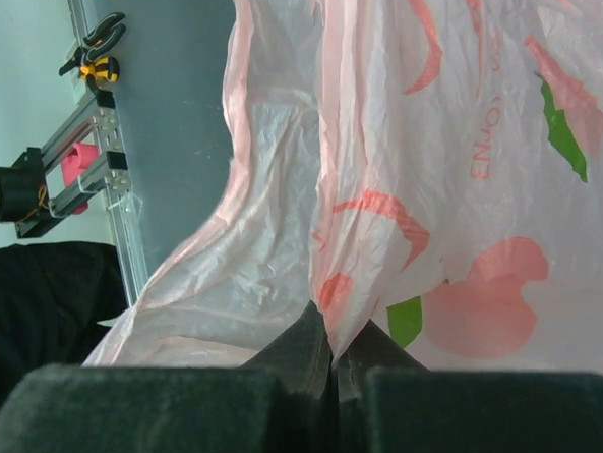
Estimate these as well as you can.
For the spot at (x=117, y=132) versus the spot at (x=70, y=286), the deeper object is the spot at (x=70, y=286).
For the spot at (x=205, y=88) versus the spot at (x=339, y=331), the deeper object is the spot at (x=205, y=88).
For the spot at (x=100, y=6) versus the spot at (x=2, y=70), the deeper object is the spot at (x=2, y=70).
The depth at the spot at (x=101, y=7) is 77.4 centimeters.
Between the spot at (x=339, y=331) and the spot at (x=101, y=7), the distance is 85.4 centimeters.
As the crow flies, the spot at (x=2, y=70) to the spot at (x=100, y=6) is 161.8 centimeters.
